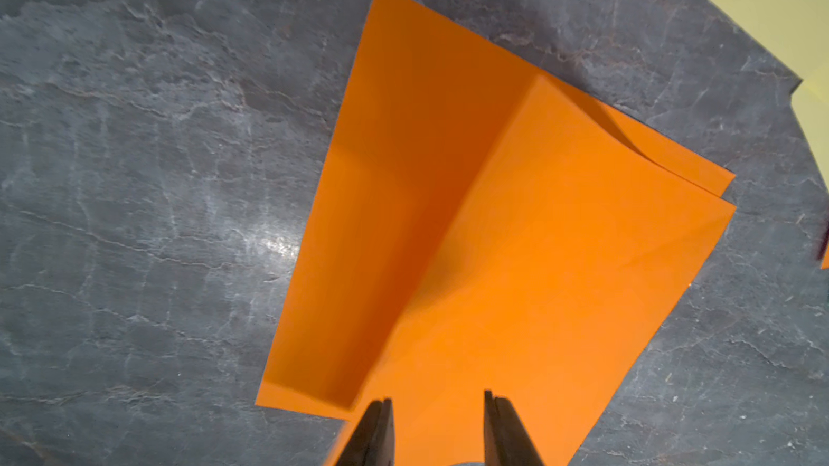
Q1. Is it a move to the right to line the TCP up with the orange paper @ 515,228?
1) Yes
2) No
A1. 1)

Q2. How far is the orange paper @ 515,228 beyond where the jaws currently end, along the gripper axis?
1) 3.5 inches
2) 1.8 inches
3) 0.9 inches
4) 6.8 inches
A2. 1)

